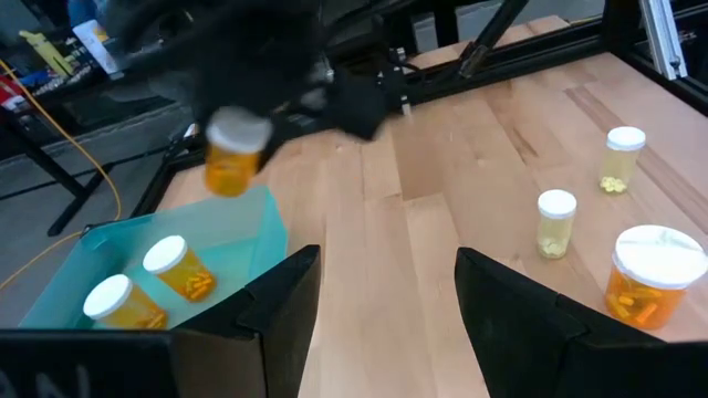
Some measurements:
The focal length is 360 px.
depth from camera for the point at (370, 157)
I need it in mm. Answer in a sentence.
The range from the camera to the point at (370, 157) is 498 mm.
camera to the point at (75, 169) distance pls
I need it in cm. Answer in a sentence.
Measured from the camera, the point at (75, 169) is 308.4 cm away.
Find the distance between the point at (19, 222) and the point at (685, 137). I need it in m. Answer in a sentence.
The distance from the point at (19, 222) to the point at (685, 137) is 3.740 m.
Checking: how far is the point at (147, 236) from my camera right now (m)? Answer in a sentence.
From the viewpoint of this photo, the point at (147, 236) is 0.446 m away.
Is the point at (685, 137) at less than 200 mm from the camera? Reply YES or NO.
NO
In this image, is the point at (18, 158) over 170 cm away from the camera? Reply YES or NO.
YES
